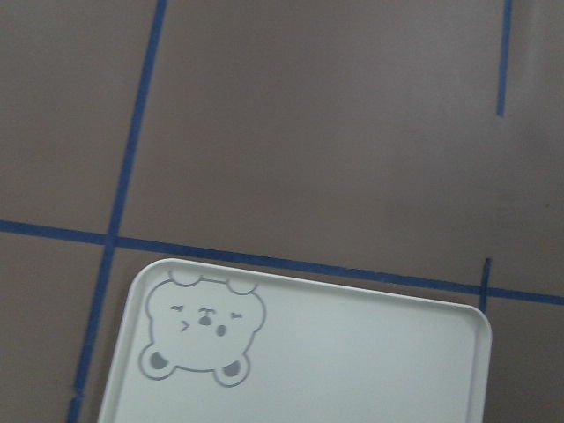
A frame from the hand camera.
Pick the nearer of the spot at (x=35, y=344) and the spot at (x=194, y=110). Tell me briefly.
The spot at (x=35, y=344), by the look of it.

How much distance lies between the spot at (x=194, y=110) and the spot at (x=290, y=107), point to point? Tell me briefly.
Close to 10.3 cm.

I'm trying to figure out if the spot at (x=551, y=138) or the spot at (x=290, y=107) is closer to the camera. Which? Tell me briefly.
The spot at (x=290, y=107).

